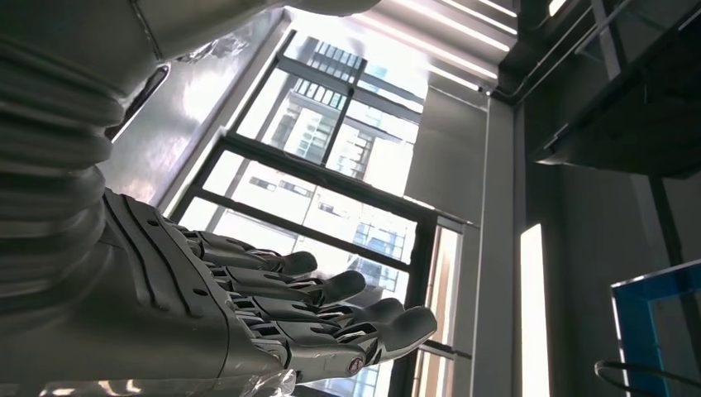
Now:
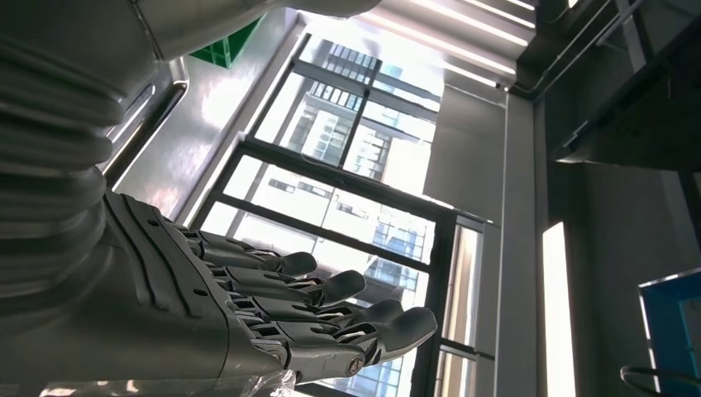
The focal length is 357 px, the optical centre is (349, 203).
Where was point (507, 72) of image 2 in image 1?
[489, 76]
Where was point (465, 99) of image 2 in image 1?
[448, 102]
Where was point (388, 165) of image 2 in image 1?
[369, 166]
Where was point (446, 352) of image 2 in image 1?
[425, 351]
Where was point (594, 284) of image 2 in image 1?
[568, 286]
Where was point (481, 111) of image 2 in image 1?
[463, 114]
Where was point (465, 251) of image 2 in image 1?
[445, 252]
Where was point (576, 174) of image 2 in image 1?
[553, 178]
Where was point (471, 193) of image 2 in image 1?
[452, 194]
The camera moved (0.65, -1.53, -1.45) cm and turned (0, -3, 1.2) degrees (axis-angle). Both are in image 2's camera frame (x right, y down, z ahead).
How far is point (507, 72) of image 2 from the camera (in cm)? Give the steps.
Same point in image 1: (489, 76)
Lens distortion: small
With the camera's turn undone = (489, 76) rotated by (0, 3, -1.2) degrees = (508, 70)
Disparity in y = 70 - 72 = -2 px, too small to triangulate
Depth by eye ≈ 464.2 cm
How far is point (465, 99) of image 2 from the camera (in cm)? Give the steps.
Same point in image 1: (448, 102)
Lens distortion: small
With the camera's turn undone = (448, 102) rotated by (0, 3, -1.2) degrees = (466, 98)
Disparity in x = 466 - 465 = 1 px, too small to triangulate
Depth by eye ≈ 490.4 cm
